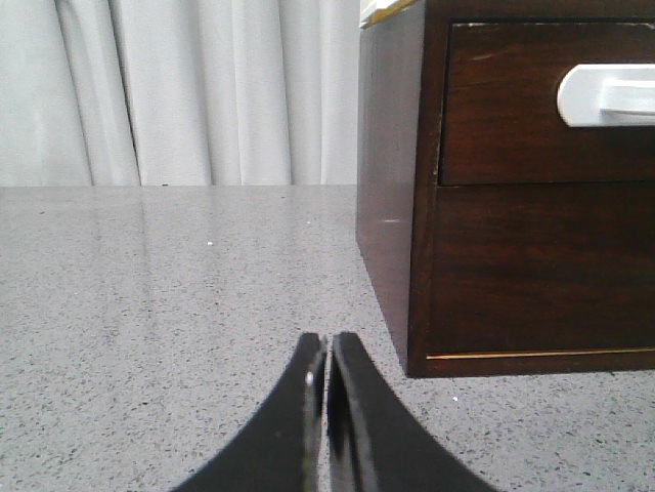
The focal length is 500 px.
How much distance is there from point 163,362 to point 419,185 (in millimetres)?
192

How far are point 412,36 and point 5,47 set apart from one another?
65.5 cm

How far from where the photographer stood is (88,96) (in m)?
0.72

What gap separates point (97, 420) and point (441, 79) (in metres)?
0.25

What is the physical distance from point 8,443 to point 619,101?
0.34 metres

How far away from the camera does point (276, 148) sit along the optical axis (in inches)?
29.56

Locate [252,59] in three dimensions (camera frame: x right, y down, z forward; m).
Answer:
(-0.106, -0.230, 0.705)

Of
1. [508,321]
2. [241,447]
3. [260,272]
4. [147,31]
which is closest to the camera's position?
[241,447]

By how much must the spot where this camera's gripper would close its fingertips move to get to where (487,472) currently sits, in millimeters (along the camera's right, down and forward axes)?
(73, 79, 116)

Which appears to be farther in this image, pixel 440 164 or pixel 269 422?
pixel 440 164

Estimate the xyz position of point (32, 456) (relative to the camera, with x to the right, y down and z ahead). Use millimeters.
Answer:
(-141, 110, 242)

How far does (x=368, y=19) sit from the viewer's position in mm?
376

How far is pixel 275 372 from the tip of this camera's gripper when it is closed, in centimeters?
20.0

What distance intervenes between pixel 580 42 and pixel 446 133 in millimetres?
76

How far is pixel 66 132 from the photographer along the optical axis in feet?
2.41

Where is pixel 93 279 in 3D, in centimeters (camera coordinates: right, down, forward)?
(-20.3, 4.6, 44.0)

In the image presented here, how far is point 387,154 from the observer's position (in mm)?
336

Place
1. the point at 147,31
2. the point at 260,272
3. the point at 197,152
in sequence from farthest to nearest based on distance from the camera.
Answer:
the point at 197,152
the point at 147,31
the point at 260,272

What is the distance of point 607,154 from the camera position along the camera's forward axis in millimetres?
264

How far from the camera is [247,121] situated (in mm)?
733

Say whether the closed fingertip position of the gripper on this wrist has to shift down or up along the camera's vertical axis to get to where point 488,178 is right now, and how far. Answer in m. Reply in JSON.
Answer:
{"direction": "up", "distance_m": 0.057}

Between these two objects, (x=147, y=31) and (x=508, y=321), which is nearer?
(x=508, y=321)

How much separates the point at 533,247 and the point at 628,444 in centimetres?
10.5

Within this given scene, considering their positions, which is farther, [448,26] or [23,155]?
[23,155]

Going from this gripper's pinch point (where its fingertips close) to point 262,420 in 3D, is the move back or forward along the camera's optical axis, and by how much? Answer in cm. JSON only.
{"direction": "back", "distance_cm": 3.9}

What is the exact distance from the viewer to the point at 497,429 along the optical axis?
258mm

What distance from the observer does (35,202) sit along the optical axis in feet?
2.21
